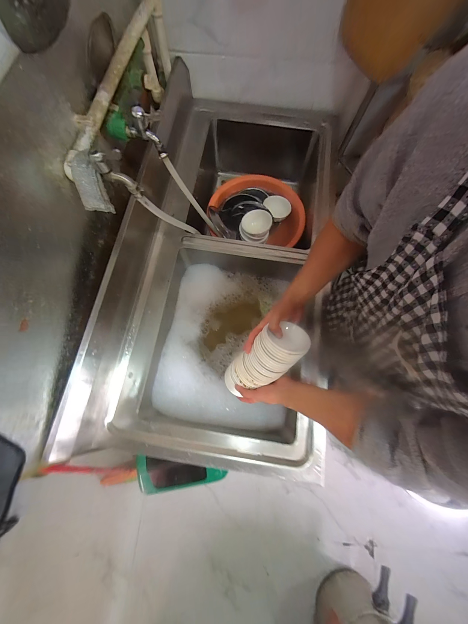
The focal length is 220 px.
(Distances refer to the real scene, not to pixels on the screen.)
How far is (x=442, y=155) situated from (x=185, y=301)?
0.703m

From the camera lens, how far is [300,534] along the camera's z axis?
3.799ft

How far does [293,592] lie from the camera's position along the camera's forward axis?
3.535 feet

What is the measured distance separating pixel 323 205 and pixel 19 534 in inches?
79.24

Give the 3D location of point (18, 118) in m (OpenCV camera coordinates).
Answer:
(-0.341, -0.307, 0.347)

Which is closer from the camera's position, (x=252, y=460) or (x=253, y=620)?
(x=252, y=460)

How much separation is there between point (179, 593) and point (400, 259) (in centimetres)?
176.6

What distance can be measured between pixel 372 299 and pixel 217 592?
1.654 meters

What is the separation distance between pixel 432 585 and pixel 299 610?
0.666m

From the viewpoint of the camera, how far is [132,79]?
21.11 inches

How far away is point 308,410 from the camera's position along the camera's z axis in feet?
1.512

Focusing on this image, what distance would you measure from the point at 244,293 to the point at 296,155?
64.2cm

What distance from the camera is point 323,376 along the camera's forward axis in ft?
1.961

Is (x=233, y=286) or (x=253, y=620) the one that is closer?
(x=233, y=286)

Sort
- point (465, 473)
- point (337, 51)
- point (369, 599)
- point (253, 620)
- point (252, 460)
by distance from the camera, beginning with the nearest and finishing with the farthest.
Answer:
1. point (465, 473)
2. point (252, 460)
3. point (337, 51)
4. point (369, 599)
5. point (253, 620)

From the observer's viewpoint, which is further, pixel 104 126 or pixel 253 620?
pixel 253 620

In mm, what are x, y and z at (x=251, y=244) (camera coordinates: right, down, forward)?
(56, -211, 690)

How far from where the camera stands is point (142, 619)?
1.058 m

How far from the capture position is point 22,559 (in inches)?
41.05

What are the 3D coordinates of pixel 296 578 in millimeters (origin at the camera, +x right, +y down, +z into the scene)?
(317, 1342, 1103)

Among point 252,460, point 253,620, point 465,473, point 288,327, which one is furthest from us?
point 253,620

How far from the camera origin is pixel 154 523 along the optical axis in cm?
120.8

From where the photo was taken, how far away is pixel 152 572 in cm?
113.1
